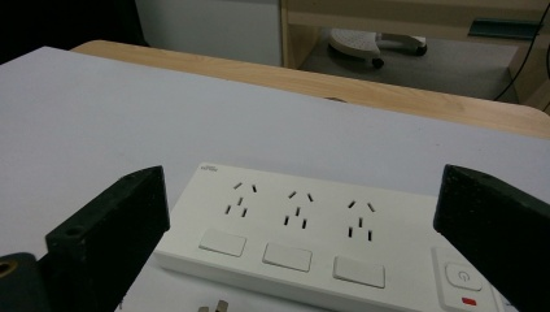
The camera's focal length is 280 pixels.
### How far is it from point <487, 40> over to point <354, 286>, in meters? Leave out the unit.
1.337

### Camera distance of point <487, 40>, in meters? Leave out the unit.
1.102

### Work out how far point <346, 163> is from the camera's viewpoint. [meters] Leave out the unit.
0.267

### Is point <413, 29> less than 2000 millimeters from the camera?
Yes.

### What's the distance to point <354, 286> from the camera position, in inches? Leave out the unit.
6.4

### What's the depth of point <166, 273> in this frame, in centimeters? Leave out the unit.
19.8

